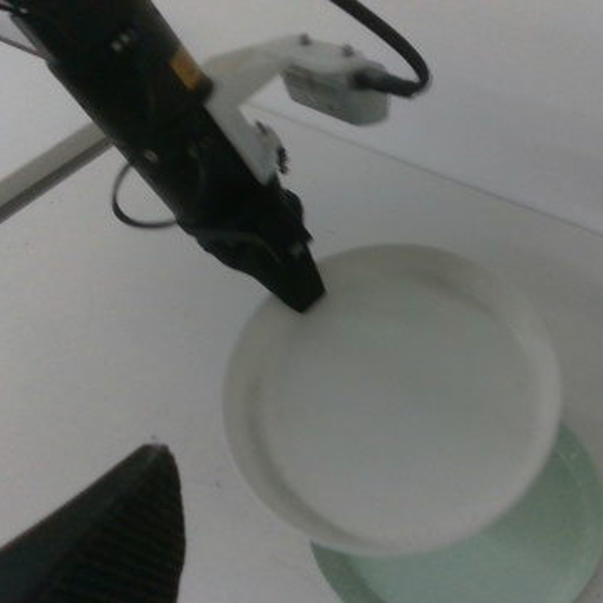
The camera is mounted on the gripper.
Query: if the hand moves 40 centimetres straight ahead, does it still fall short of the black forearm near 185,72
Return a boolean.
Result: False
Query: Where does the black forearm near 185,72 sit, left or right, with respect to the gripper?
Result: Left.
